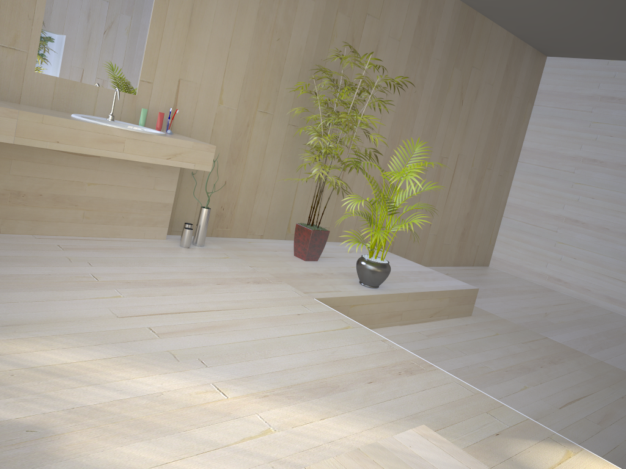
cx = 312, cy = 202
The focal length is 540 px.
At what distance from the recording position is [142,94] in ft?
12.3

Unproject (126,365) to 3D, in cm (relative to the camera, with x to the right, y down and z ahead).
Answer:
(-70, 61, 202)

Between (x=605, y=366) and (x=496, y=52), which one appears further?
(x=496, y=52)

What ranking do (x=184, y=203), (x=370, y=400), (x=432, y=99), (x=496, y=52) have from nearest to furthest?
(x=370, y=400) < (x=184, y=203) < (x=432, y=99) < (x=496, y=52)

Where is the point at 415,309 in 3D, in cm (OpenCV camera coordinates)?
(80, 84, 421)

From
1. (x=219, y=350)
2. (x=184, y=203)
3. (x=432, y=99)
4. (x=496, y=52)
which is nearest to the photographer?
(x=219, y=350)

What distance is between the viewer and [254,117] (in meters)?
4.41

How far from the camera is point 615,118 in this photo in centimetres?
673

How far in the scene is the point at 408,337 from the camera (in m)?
3.90

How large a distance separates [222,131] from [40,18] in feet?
4.83

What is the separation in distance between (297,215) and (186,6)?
2.06 metres

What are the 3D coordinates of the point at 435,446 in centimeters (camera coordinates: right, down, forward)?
(39, 77, 171)

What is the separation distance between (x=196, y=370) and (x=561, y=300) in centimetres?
561

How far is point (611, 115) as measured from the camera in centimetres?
677

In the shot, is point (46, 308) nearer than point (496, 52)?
Yes

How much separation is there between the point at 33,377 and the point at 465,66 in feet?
18.3

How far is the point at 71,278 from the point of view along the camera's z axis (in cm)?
278

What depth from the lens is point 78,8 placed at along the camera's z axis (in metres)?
3.34

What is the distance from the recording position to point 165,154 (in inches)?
133

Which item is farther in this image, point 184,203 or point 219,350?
point 184,203

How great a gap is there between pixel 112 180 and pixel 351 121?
1.76 metres

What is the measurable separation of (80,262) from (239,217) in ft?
5.50

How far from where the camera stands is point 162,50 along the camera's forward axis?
3758 mm
